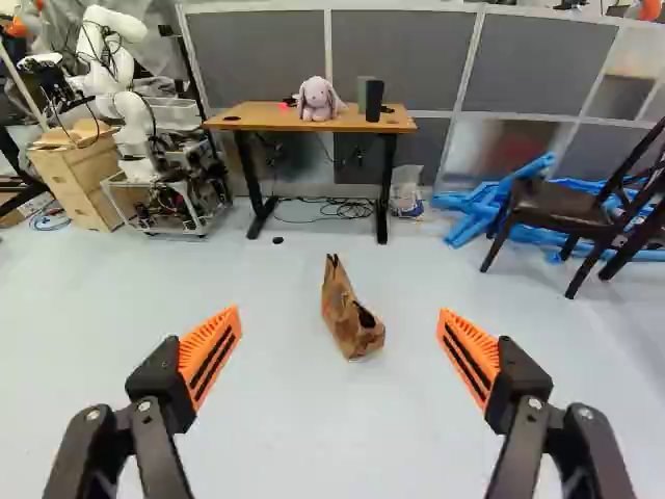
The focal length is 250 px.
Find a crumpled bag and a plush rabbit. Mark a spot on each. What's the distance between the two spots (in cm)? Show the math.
Crumpled bag: pixel (349, 314), depth ≈ 94.0 cm
Plush rabbit: pixel (317, 100), depth ≈ 116.5 cm
Offset across the image ≈ 96.4 cm
Depth offset = 116.5 - 94.0 = 22.5 cm
Total distance = sqrt(offset across the image^2 + depth offset^2) = sqrt(96.4^2 + 22.5^2) = 99.0 cm
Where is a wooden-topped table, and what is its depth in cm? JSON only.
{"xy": [244, 116], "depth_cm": 128.6}
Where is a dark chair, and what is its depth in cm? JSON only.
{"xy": [555, 208], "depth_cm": 114.0}
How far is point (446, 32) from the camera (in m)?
1.38
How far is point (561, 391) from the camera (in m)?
0.95
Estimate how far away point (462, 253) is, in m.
1.57
